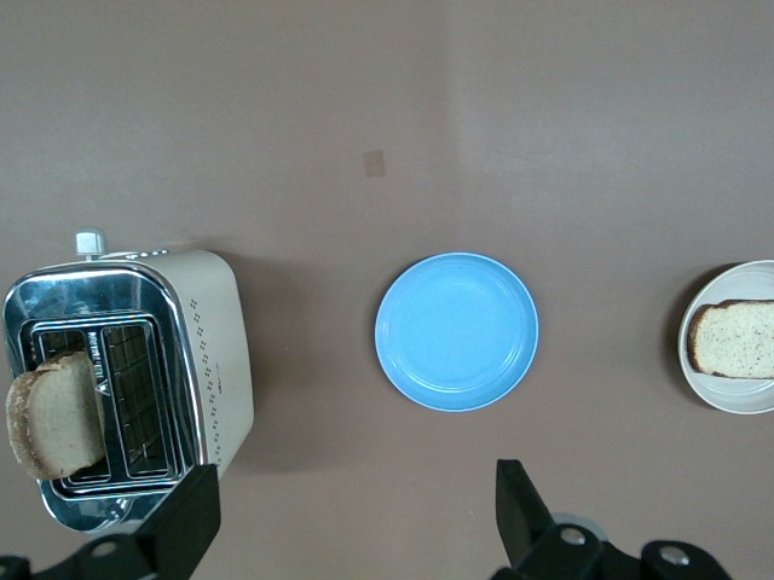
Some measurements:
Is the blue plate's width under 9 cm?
No

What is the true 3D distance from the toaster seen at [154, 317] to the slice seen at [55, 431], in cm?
Approximately 12 cm

